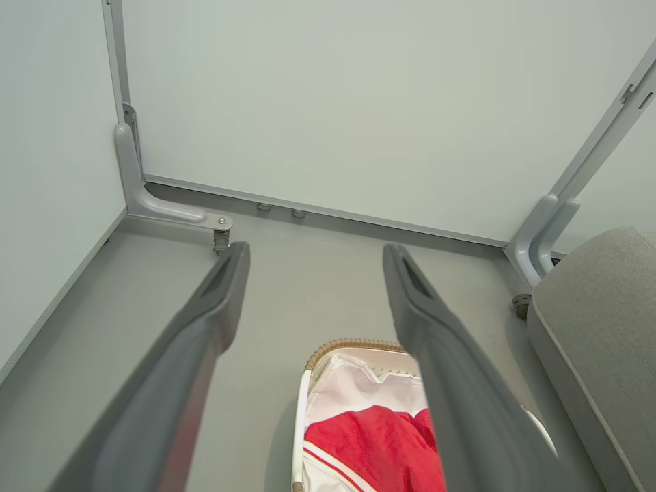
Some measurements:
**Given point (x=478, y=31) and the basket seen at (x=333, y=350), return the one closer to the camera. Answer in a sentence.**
The basket seen at (x=333, y=350) is closer.

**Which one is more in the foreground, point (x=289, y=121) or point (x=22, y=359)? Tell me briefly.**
Going with point (x=22, y=359).

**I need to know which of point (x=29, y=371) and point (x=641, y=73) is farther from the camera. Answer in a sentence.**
The more distant is point (x=641, y=73).

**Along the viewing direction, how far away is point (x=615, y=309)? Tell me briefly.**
About 52.0 cm from the camera.

